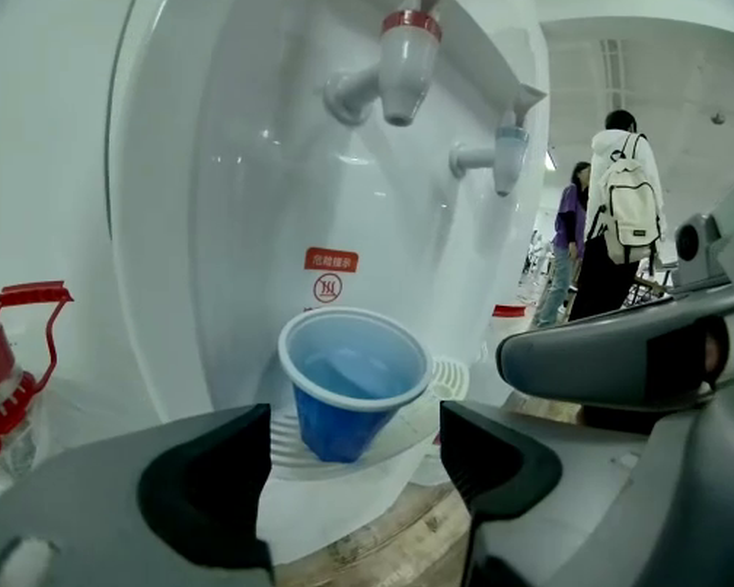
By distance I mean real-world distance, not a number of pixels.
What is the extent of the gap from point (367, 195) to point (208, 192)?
0.084 metres

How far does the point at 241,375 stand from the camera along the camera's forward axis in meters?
0.112

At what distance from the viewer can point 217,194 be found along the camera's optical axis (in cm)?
7.8

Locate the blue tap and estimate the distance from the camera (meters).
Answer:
(507, 156), 0.126 meters

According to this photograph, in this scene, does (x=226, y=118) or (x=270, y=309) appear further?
(x=270, y=309)

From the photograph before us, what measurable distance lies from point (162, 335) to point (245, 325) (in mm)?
42

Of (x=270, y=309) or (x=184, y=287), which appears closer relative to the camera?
(x=184, y=287)

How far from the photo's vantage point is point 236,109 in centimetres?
6.8

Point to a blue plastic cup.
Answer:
(356, 380)

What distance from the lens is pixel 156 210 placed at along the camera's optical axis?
0.064m

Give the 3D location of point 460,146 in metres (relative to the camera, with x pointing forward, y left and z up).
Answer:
(0.157, -0.078, 0.121)

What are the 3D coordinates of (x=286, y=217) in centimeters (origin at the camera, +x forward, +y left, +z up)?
(10.1, 3.9, 3.8)

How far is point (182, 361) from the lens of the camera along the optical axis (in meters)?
0.088

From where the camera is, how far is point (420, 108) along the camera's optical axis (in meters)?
0.123

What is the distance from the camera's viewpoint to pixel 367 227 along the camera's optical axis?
132 mm

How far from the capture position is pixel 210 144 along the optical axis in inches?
2.68

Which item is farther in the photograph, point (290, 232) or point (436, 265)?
point (436, 265)

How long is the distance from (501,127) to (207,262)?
7.94 inches

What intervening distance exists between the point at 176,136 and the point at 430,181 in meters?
0.154

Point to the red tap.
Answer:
(408, 63)
